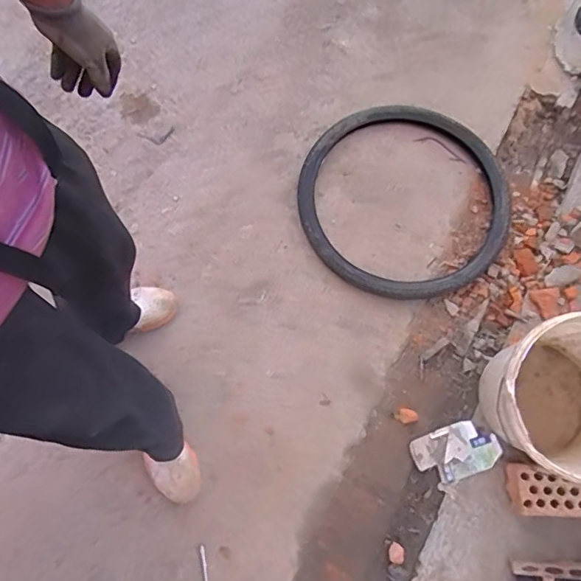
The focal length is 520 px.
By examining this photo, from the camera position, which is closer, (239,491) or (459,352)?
(239,491)

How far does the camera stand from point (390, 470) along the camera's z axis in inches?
49.53

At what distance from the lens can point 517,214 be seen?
1.436 metres

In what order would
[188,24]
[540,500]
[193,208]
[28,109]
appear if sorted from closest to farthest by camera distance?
[28,109] → [540,500] → [193,208] → [188,24]

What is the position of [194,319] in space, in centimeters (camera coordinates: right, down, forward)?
(-24.9, 7.5, 133.7)

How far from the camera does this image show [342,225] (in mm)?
1424

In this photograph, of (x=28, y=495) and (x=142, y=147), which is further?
(x=142, y=147)

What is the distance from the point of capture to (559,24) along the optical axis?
5.220 ft

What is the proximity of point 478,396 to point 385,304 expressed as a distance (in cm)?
32.5

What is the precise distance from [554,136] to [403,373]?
2.840 ft

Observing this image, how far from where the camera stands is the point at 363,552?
121.1 cm

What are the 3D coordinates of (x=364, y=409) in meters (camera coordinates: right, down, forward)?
(0.185, 0.297, 1.288)

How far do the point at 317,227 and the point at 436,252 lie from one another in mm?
334

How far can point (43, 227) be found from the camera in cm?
54.7

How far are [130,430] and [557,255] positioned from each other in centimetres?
116.6

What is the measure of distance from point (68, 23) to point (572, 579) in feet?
4.539

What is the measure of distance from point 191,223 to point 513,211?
897mm

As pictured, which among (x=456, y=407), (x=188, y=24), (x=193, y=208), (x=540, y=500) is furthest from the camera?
(x=188, y=24)

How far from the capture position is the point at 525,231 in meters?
1.422

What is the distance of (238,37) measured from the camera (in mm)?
1574

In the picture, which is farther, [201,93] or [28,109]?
[201,93]

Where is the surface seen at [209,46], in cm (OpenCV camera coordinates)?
(-24.4, -73.9, 156.4)

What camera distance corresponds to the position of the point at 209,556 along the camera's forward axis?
1181 millimetres
